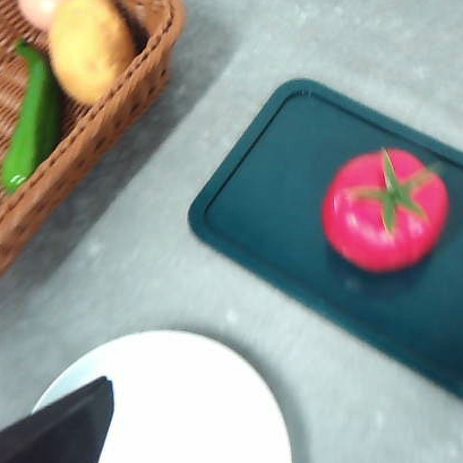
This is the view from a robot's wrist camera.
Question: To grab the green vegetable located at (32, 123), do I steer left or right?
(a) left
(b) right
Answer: a

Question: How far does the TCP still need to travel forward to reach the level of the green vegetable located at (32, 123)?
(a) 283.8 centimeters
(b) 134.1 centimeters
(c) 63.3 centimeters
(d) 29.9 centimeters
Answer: d

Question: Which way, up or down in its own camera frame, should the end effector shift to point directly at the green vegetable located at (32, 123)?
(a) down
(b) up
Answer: b

